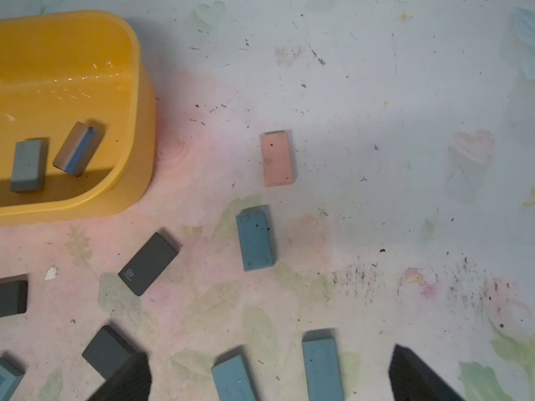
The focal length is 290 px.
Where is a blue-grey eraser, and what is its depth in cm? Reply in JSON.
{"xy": [324, 385], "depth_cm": 21.4}
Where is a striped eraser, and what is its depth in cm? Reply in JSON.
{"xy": [80, 145], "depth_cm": 26.7}
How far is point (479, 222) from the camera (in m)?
0.250
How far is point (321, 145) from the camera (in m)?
0.278
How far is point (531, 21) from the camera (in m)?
0.308
